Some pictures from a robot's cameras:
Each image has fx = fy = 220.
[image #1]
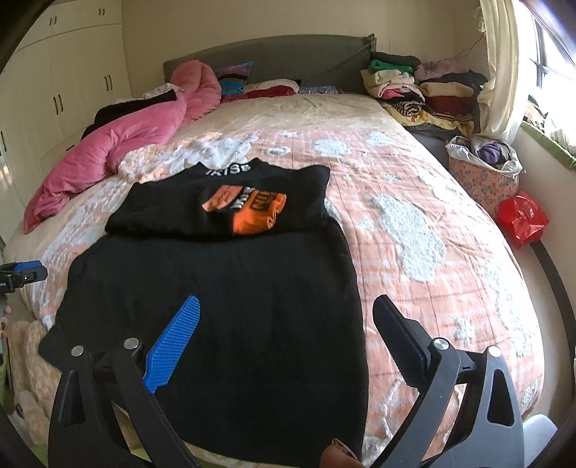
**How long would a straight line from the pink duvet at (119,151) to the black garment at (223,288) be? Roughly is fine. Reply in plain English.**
~75 centimeters

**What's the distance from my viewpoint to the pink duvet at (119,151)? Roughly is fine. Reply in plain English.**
It's roughly 59 centimeters from the lens.

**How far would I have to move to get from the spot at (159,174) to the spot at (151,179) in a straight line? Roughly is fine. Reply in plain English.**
Just about 3 centimeters.

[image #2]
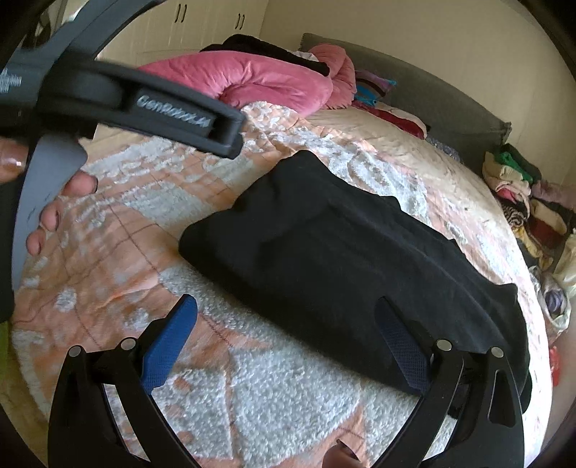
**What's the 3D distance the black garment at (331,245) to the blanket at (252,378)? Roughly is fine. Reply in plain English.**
approx 12 centimeters

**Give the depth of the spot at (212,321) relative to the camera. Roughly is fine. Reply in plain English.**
Approximately 13 centimeters.

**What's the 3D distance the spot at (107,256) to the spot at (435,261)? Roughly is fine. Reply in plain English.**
Somewhere around 34 centimeters.

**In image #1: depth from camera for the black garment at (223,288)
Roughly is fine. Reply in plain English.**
The camera is 22 centimeters from the black garment at (223,288).

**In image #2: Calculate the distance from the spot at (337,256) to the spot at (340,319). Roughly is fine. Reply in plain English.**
Approximately 6 centimeters.

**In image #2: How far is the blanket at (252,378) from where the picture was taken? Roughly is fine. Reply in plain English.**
Around 11 centimeters.

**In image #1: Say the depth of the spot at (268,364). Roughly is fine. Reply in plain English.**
The camera is 16 centimeters from the spot at (268,364).

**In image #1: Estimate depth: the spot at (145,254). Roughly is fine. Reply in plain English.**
26 centimeters from the camera.

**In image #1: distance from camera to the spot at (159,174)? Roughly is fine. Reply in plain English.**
Its depth is about 50 centimeters.

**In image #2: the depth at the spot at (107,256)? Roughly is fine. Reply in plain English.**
It's 14 centimeters away.

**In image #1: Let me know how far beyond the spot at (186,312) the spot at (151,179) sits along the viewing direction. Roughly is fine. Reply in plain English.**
37 centimeters.

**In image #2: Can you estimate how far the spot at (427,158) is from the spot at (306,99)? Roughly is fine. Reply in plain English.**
roughly 65 centimeters

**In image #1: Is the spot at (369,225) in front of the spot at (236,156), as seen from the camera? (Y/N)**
Y

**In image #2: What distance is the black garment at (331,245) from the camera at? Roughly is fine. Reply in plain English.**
Somewhere near 18 centimeters.

